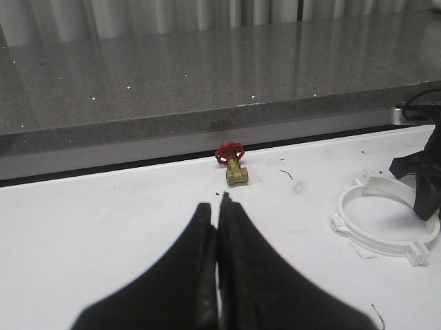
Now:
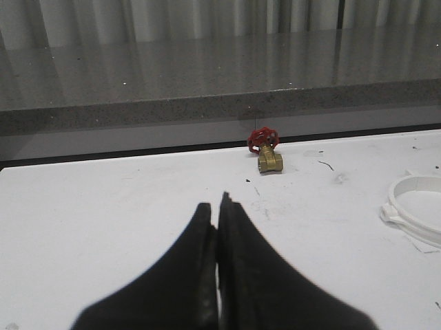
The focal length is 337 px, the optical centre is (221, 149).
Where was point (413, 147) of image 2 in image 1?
[362, 151]
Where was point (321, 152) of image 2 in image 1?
[282, 160]
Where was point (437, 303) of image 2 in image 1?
[372, 305]
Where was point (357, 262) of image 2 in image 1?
[310, 271]
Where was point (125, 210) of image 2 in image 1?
[105, 232]
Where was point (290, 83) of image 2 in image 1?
[253, 96]
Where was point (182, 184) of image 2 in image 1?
[157, 201]
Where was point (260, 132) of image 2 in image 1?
[227, 146]
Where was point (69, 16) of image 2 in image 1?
[27, 14]
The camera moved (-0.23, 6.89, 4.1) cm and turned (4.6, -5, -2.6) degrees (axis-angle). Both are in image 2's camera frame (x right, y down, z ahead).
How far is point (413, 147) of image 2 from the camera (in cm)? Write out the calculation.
Match in image 1: (362, 151)
Lens distortion: small
With the camera's turn undone = (362, 151) rotated by (-4.6, 5, 2.6) degrees = (398, 186)
Parallax in y = 186 - 147 = 39 px
Pixels from centre = 186 - 149 = 37 px
Depth = (focal length · move down - pixels from centre · move ahead) / parallax = (337 · 6.89 - 37 · 4.1) / 39 = (2321.93 - 151.7) / 39 = 2170.23 / 39 = 55.6 cm
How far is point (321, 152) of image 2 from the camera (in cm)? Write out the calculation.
Match in image 1: (282, 160)
Lens distortion: small
With the camera's turn undone = (282, 160) rotated by (-4.6, 5, 2.6) degrees = (312, 191)
Parallax in y = 191 - 152 = 39 px
Pixels from centre = 191 - 149 = 42 px
Depth = (focal length · move down - pixels from centre · move ahead) / parallax = (337 · 6.89 - 42 · 4.1) / 39 = (2321.93 - 172.2) / 39 = 2149.73 / 39 = 55.1 cm
